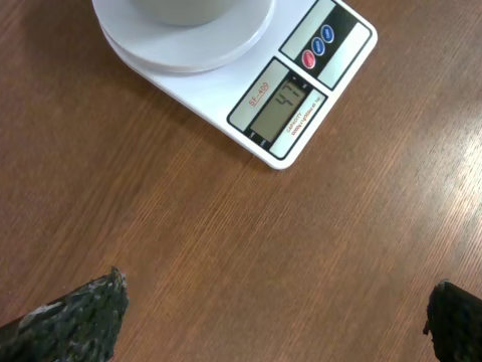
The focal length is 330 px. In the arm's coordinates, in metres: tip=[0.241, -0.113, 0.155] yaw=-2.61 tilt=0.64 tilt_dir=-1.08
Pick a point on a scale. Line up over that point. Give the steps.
Scale: at (258, 68)
Spot straight below the gripper: (275, 260)
Error right in the image: about -0.015 m
Error up in the image: about 0.153 m
Image right, in the arm's axes = (cos(yaw), sin(yaw)) = (cos(-2.61), sin(-2.61)) = (-0.862, -0.507)
Image up, in the arm's axes = (-sin(yaw), cos(yaw)) = (0.507, -0.862)
Move = error right * image right + error up * image up = -0.015 * (-0.862, -0.507) + 0.153 * (0.507, -0.862) = (0.091, -0.124) m
Goal = tip + move = (0.241, -0.113) + (0.091, -0.124) = (0.332, -0.237) m
Distance to move = sqrt(0.091^2 + (-0.124)^2) = 0.154 m
Lined up to begin with (within 0.02 m)? 0.154 >= 0.02, so no
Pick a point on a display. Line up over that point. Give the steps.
Display: at (285, 102)
Spot straight below the gripper: (275, 260)
Error right in the image: about 0.007 m
Error up in the image: about 0.127 m
Image right, in the arm's axes = (cos(yaw), sin(yaw)) = (cos(-2.61), sin(-2.61)) = (-0.862, -0.507)
Image up, in the arm's axes = (-sin(yaw), cos(yaw)) = (0.507, -0.862)
Move = error right * image right + error up * image up = 0.007 * (-0.862, -0.507) + 0.127 * (0.507, -0.862) = (0.058, -0.113) m
Goal = tip + move = (0.241, -0.113) + (0.058, -0.113) = (0.299, -0.226) m
Distance to move = sqrt(0.058^2 + (-0.113)^2) = 0.127 m
Lined up to begin with (within 0.02 m)? 0.127 >= 0.02, so no
